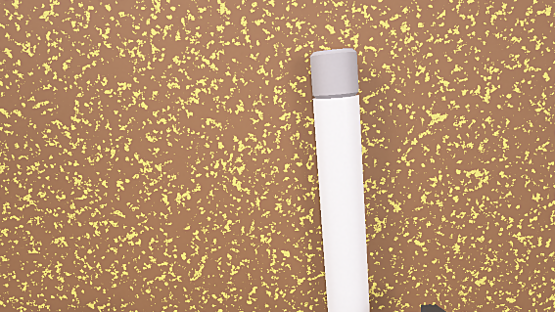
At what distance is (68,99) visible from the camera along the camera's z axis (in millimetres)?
113

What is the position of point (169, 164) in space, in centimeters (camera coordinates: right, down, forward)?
(-3.3, 0.3, 11.7)

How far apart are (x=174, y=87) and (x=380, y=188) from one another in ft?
0.226

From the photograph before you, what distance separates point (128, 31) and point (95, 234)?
63 mm

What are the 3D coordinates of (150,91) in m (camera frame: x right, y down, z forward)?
(-0.037, -0.019, 0.113)

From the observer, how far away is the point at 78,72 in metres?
0.112

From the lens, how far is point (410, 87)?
11.4 cm

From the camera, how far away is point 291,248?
0.123m

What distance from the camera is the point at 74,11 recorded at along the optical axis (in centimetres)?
10.8

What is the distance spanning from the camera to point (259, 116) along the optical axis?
115 mm

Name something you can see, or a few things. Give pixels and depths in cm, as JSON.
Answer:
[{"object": "marker", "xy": [341, 185], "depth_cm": 10.6}]

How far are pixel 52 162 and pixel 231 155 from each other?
2.13 inches

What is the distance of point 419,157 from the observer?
0.118 meters

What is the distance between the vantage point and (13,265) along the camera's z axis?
0.123 metres

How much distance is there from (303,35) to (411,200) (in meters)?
0.060
